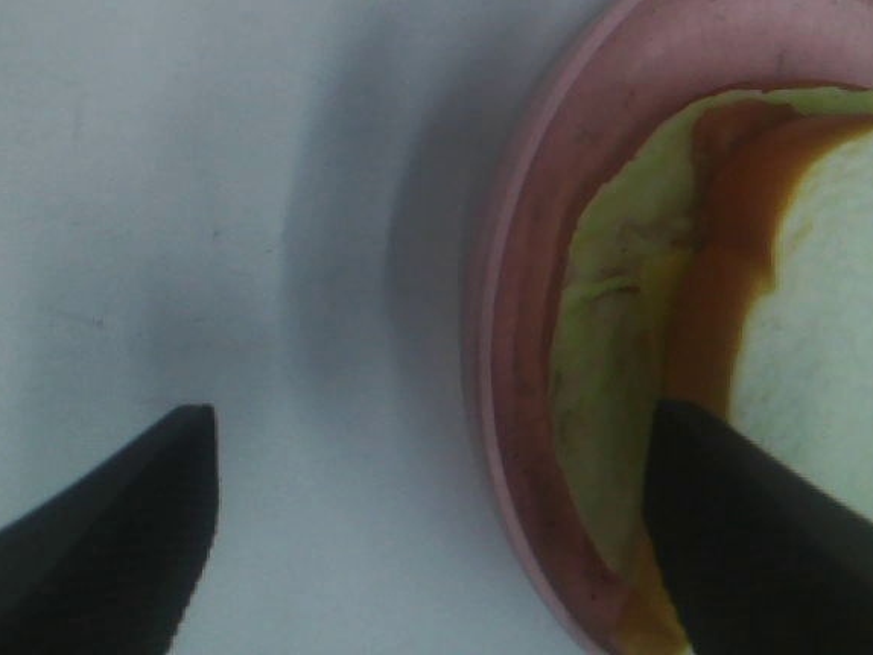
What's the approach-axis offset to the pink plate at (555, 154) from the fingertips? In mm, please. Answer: 79mm
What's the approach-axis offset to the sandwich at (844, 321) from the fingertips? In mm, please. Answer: 54mm
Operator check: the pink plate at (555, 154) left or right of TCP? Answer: right
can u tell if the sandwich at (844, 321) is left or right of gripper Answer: right
